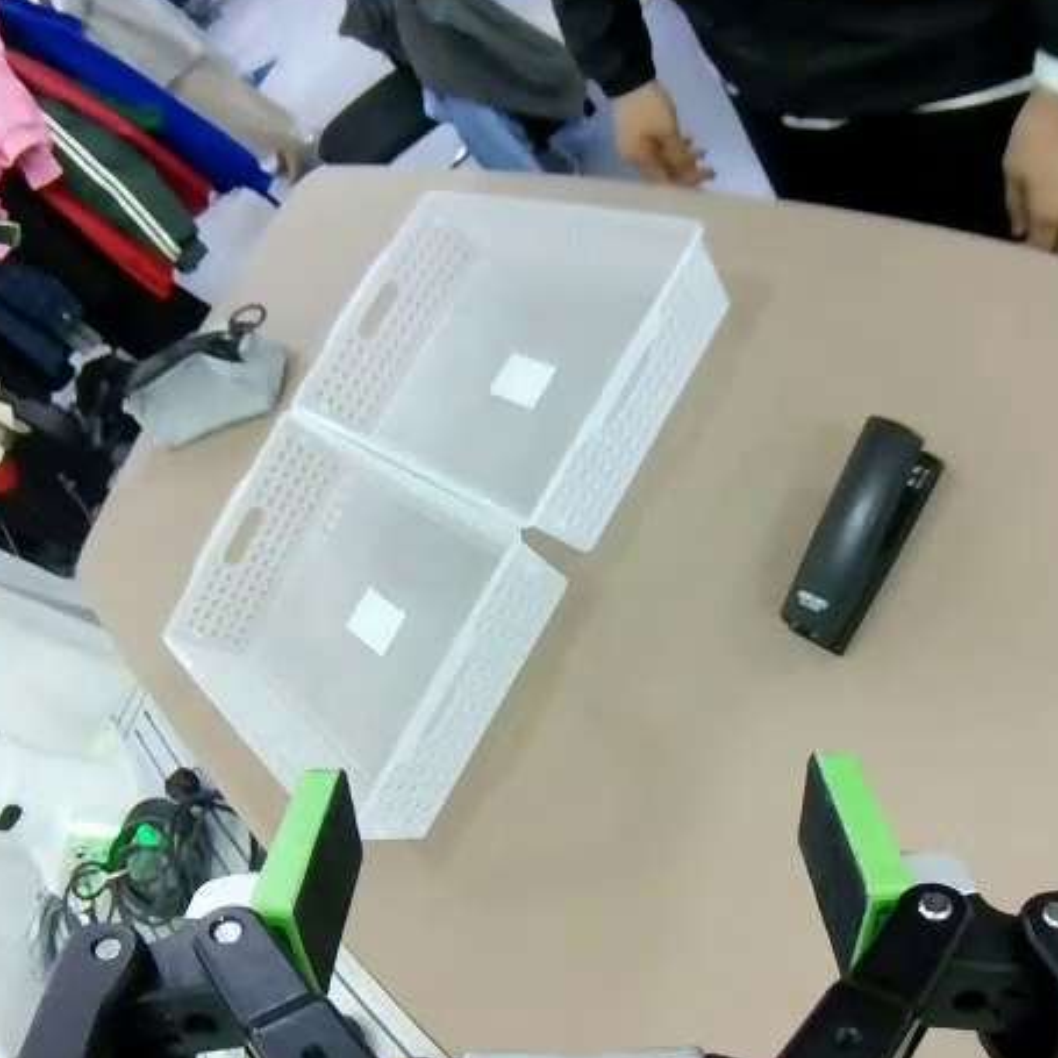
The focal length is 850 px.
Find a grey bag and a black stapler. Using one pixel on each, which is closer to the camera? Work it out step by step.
Grey bag: at (217, 380), depth ≈ 79.2 cm
Black stapler: at (887, 480), depth ≈ 39.4 cm
Compare the depths: 39.4 < 79.2
Answer: black stapler
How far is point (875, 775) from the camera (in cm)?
39.0
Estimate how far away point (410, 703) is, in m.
0.56
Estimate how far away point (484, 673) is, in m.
0.50
